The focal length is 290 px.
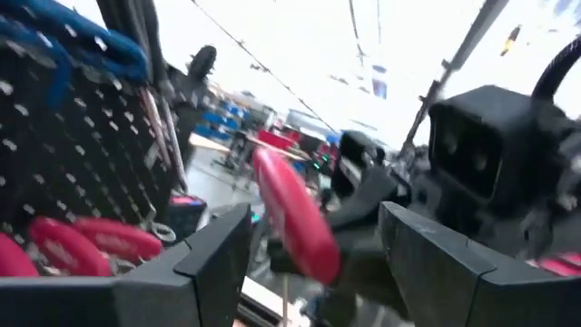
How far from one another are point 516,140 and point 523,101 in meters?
0.027

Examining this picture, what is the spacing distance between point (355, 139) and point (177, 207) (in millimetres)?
2481

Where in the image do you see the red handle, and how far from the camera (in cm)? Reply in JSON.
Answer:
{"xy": [290, 213], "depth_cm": 11.5}

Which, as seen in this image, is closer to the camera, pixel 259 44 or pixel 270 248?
pixel 270 248

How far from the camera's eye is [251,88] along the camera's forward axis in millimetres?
5188

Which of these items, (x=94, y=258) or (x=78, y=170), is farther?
(x=78, y=170)

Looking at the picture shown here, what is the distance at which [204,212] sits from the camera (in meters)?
2.812

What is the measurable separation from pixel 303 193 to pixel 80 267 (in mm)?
189

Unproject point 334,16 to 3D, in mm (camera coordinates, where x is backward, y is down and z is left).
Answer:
(-4269, -2177, -614)

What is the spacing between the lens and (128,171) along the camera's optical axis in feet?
0.989

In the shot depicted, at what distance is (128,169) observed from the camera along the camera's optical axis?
301 millimetres

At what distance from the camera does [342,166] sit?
0.767 feet

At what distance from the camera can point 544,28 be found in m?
2.715

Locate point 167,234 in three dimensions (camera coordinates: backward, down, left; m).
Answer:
(-0.351, 0.082, 0.150)

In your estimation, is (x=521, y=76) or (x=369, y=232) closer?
(x=369, y=232)

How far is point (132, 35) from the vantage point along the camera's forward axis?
0.230 metres

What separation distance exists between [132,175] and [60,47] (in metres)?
0.158

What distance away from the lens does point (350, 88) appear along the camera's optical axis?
5.111 m
